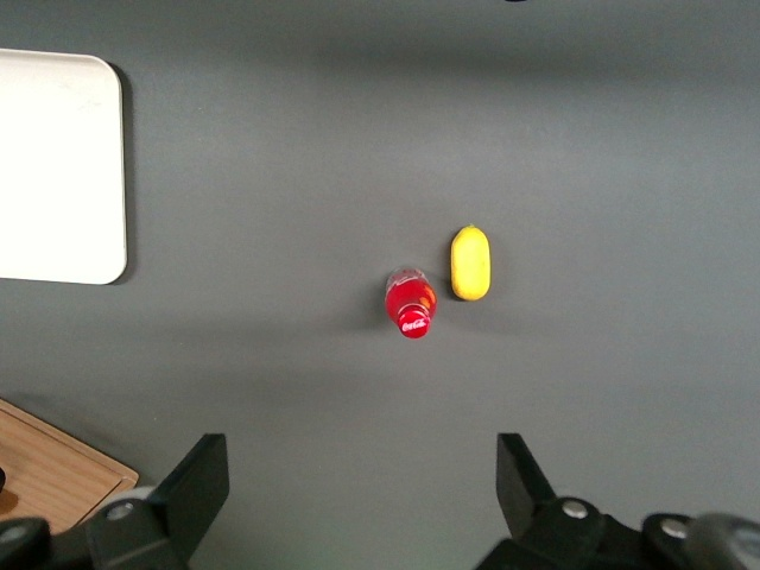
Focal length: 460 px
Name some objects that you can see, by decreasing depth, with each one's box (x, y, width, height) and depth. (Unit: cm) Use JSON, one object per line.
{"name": "white rectangular tray", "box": [0, 49, 126, 235], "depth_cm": 56.0}
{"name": "brown wooden board", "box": [0, 400, 138, 133], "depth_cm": 54.9}
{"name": "red Coca-Cola bottle", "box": [386, 267, 51, 71], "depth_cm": 42.0}

